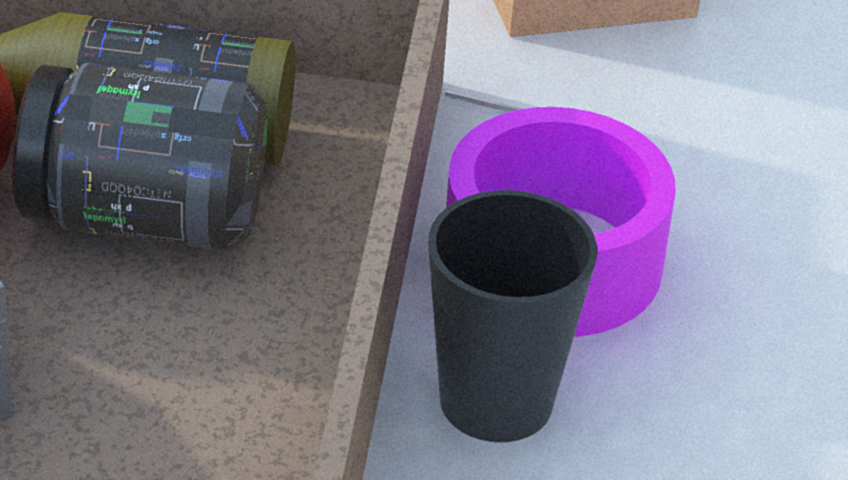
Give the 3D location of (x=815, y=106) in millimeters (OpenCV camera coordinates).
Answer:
(186, -64, 1223)

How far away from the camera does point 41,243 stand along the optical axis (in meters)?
1.11

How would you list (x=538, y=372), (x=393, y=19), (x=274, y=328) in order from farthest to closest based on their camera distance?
(x=393, y=19) → (x=274, y=328) → (x=538, y=372)

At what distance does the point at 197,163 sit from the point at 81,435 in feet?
0.40

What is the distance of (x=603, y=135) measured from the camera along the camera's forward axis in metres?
1.12

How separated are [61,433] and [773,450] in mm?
288

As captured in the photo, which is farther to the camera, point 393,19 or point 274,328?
point 393,19

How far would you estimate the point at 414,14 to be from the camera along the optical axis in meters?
1.18

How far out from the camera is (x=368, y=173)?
1.16 m

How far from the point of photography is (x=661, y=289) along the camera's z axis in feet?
3.67

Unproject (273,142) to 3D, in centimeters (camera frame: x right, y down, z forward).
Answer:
(-6.6, -4.3, 113.0)

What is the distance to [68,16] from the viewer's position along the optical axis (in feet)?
3.76

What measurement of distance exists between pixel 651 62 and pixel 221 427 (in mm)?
324

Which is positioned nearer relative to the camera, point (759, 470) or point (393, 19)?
point (759, 470)

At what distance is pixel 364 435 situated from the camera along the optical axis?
1002 mm

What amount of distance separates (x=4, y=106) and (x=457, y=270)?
0.21 meters

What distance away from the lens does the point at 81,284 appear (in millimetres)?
1095
